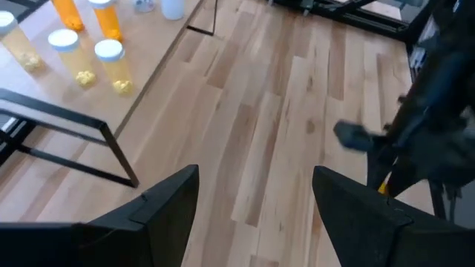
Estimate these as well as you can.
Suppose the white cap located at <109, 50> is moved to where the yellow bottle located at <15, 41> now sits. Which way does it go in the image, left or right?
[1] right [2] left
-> 2
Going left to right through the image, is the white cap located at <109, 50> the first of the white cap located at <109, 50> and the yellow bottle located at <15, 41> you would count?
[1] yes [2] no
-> 2
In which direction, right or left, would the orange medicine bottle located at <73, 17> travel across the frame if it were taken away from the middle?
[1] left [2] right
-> 1
